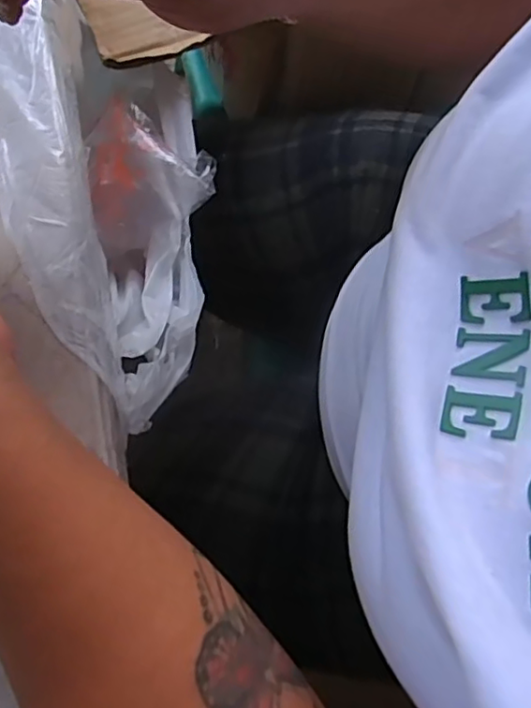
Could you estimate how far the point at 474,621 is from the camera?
0.590 feet

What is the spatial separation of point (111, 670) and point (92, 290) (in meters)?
0.151

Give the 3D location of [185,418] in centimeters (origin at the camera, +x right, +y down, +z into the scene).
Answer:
(-6.7, 4.4, 46.9)

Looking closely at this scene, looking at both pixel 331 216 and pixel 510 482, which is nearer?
pixel 510 482

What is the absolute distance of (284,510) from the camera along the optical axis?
16.30 inches

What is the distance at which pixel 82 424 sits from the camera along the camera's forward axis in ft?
0.845

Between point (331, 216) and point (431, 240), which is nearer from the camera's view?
point (431, 240)

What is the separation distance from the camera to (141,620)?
19.2cm

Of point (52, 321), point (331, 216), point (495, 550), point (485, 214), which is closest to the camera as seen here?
point (495, 550)

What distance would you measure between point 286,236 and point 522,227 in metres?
0.250

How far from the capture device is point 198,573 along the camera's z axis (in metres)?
0.222

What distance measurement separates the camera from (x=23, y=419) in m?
0.187

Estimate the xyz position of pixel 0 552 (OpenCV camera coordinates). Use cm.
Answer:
(-8.2, 5.8, 18.1)

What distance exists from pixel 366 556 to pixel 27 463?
0.130 m

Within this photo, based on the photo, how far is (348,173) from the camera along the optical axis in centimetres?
42.0

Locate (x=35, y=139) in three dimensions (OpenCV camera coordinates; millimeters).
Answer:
(-114, -107, 261)

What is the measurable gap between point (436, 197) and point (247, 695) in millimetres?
185

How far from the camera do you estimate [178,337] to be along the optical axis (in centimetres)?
36.9

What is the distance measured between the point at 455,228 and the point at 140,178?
241 millimetres

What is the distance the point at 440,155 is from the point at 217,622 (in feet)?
0.617

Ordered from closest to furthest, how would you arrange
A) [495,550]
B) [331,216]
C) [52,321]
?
1. [495,550]
2. [52,321]
3. [331,216]

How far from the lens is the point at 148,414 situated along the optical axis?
34.8 cm

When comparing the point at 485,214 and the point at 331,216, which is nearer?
the point at 485,214
